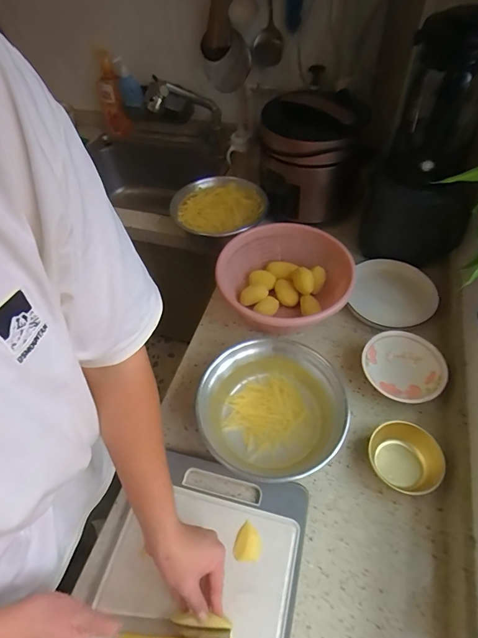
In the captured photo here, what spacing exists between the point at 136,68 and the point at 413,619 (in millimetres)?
1464

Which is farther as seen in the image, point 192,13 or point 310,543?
point 192,13

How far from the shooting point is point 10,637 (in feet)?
1.30

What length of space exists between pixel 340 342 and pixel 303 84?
767 mm

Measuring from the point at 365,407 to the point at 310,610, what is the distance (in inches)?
13.30

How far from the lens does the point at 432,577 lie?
1.777 feet

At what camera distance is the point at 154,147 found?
1.27 metres

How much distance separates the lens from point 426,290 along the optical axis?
827 mm

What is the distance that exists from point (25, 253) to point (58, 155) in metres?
0.07

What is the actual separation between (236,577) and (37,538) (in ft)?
0.93

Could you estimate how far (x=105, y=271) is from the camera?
338 millimetres

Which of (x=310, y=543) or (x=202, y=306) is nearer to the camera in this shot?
(x=310, y=543)

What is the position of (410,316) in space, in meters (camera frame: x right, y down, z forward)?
(0.374, -0.006, 0.810)

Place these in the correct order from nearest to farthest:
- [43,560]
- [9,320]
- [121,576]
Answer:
[9,320]
[43,560]
[121,576]

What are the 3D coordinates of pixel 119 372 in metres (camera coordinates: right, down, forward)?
(-0.136, 0.060, 0.422)

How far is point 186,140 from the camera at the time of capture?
1.24 metres

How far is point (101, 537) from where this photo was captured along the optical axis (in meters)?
0.59

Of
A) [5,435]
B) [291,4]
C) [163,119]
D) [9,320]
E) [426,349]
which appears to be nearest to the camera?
[9,320]

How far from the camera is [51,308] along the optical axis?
0.945 ft

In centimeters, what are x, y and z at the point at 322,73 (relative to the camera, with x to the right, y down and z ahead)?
(22.9, -67.2, 101.7)

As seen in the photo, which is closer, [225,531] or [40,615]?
[40,615]

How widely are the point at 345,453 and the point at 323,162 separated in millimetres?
613

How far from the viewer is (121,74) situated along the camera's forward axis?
117.7 cm
